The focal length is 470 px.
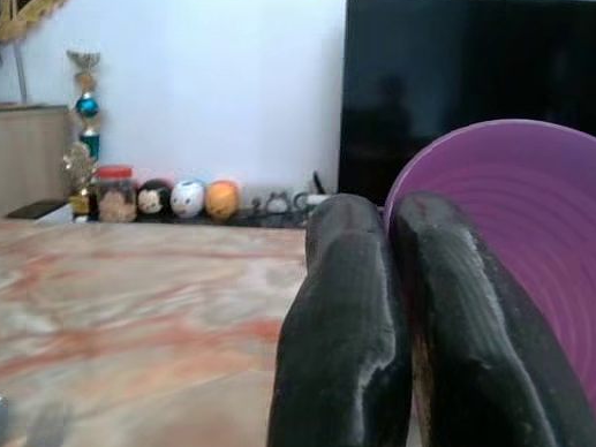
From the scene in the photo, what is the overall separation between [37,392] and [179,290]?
0.707ft

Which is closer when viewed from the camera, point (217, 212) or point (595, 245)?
point (595, 245)

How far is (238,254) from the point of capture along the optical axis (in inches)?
28.58

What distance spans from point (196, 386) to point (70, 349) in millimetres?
142

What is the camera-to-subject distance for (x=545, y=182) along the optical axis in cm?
11.7

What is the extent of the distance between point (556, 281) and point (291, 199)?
143.2 cm

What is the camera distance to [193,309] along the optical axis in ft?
1.78

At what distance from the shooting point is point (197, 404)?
1.243ft

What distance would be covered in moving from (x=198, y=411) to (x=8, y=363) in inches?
7.66

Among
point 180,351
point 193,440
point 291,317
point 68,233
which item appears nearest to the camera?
point 291,317

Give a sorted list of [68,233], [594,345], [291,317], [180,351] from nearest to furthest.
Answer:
[291,317] < [594,345] < [180,351] < [68,233]

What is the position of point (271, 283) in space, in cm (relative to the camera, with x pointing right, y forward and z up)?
(-3.6, 61.6, -8.0)

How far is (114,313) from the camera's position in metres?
0.53

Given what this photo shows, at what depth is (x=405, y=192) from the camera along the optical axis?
4.07 inches

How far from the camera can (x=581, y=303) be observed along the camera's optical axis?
118 millimetres

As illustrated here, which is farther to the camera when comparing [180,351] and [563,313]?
[180,351]

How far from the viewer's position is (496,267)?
0.211 ft

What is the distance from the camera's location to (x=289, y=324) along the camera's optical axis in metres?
0.06

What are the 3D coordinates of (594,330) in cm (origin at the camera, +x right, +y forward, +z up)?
(7.6, 11.4, -2.7)

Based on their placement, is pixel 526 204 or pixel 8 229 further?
pixel 8 229

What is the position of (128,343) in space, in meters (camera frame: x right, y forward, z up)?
(-0.169, 0.466, -0.120)

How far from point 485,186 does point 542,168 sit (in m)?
0.01

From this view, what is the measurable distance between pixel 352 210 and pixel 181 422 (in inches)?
13.01
